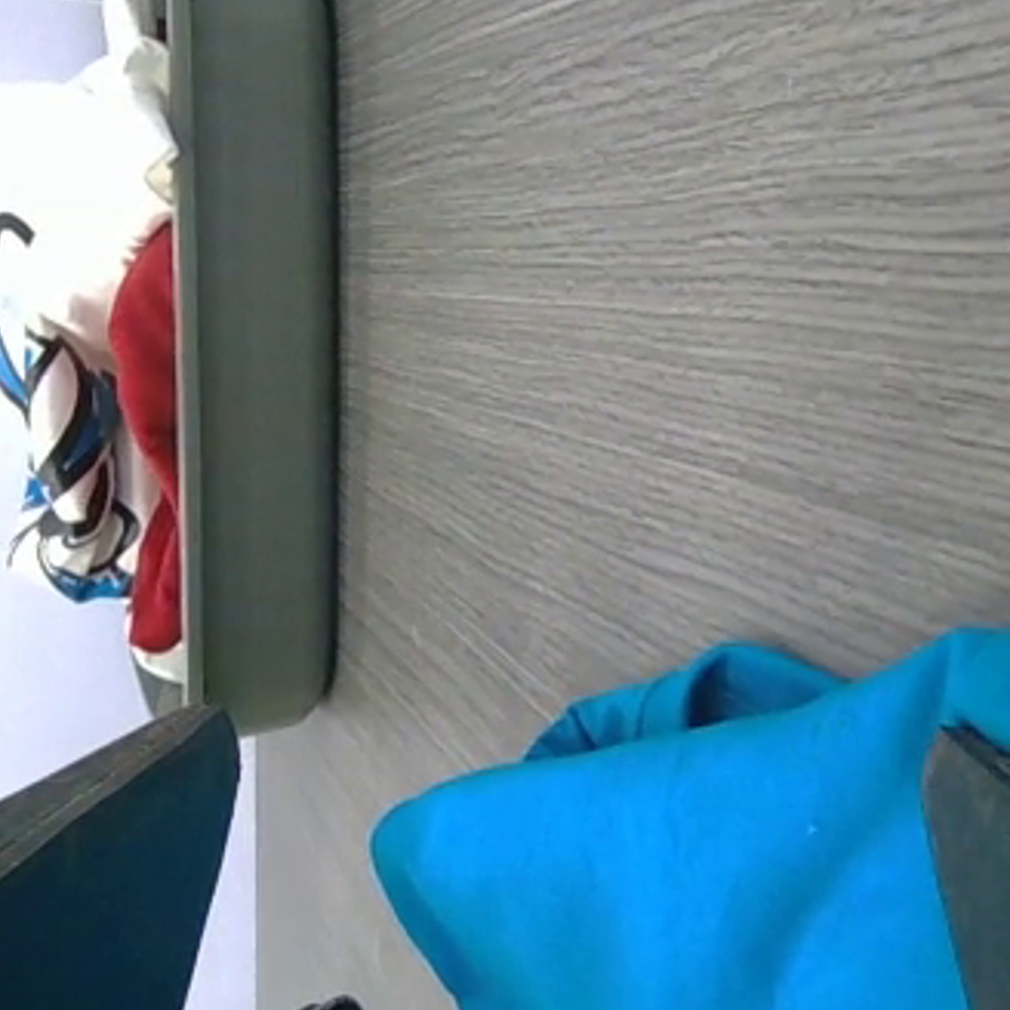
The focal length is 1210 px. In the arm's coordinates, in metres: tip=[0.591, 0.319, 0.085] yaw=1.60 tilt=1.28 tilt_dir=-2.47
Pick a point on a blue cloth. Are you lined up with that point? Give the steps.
Blue cloth: pixel (675, 919)
Where the gripper would land, going straight down: (837, 727)
Error right in the picture ≈ -0.034 m
Error up in the picture ≈ -0.034 m
Picture right, in the arm's axes = (cos(yaw), sin(yaw)) = (cos(1.60), sin(1.60)) = (-0.029, 1.000)
Picture up, in the arm's axes = (-sin(yaw), cos(yaw)) = (-1.000, -0.029)
Move = error right · picture right + error up · picture up = -0.034 · (-0.029, 1.000) + (-0.034) · (-1.000, -0.029) = (0.035, -0.033) m
Target = tip + move = (0.591, 0.319) + (0.035, -0.033) = (0.626, 0.286) m
Length of the move = √(0.035² + (-0.033)²) = 0.048 m
Lined up (within 0.02 m)? 0.048 ≥ 0.02, so no
